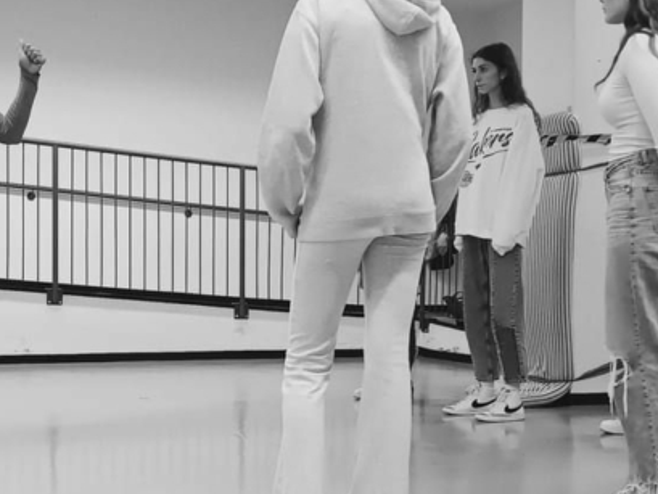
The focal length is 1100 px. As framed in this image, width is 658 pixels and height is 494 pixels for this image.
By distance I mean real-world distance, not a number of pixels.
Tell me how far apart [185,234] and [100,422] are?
15.3 ft

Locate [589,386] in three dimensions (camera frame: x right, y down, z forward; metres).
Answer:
(1.22, 0.66, 5.22)

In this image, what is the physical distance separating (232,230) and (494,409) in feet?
17.4

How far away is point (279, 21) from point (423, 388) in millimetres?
4916

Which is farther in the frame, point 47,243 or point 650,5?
point 47,243

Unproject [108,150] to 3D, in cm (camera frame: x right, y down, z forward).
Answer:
(-167, -73, 828)

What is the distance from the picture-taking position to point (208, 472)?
3412 millimetres

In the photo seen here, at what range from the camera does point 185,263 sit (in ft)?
29.6

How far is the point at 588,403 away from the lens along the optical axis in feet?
17.2

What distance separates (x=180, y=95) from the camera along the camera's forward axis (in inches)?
375

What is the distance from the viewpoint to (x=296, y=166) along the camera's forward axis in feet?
7.46

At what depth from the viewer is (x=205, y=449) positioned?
3.85 meters

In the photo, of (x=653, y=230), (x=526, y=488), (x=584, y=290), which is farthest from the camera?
(x=584, y=290)

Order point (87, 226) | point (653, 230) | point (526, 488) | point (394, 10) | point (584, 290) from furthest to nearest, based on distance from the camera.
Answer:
point (87, 226), point (584, 290), point (526, 488), point (653, 230), point (394, 10)

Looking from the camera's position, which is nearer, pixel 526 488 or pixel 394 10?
pixel 394 10

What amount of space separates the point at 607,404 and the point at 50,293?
3.84 meters

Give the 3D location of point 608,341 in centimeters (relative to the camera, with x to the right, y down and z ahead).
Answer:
(72, 24, 285)

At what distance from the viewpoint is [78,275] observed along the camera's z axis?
29.2ft

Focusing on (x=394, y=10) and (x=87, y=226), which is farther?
(x=87, y=226)

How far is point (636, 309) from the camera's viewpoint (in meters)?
2.77

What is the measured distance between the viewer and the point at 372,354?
7.82ft

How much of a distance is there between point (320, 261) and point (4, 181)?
6945mm

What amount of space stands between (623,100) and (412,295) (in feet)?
2.72
